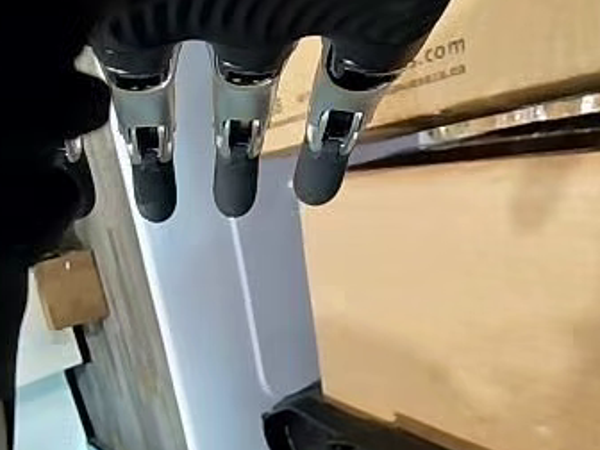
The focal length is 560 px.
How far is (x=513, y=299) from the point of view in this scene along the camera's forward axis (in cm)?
31.3

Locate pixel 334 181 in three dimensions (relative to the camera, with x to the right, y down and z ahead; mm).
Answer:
(9, -12, 169)

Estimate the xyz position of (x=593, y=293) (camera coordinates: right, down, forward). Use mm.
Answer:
(132, 33, 282)

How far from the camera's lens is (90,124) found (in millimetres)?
68

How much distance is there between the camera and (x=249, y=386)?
1.551 ft

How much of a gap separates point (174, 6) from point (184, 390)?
0.398 metres

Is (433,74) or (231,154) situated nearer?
(231,154)

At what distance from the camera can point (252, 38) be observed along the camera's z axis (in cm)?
9.0

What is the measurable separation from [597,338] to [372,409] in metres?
0.173

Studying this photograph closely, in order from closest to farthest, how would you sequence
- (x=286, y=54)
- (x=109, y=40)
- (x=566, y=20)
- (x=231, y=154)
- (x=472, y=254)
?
(x=109, y=40), (x=286, y=54), (x=231, y=154), (x=566, y=20), (x=472, y=254)

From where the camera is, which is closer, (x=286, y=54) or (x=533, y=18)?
(x=286, y=54)

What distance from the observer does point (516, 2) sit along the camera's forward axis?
250 millimetres

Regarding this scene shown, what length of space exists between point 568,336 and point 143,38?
27.0 centimetres

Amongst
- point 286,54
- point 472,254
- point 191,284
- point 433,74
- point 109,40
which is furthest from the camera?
point 191,284

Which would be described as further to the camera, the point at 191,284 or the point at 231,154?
the point at 191,284

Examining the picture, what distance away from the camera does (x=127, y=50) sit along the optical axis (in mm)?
99

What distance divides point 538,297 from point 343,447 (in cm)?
18.2

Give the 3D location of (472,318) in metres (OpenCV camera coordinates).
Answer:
(0.096, 0.054, 0.334)

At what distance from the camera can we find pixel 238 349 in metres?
0.464

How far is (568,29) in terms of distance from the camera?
0.785ft

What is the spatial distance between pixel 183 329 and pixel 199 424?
0.084 m

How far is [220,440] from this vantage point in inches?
18.04

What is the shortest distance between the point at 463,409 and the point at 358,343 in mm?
86
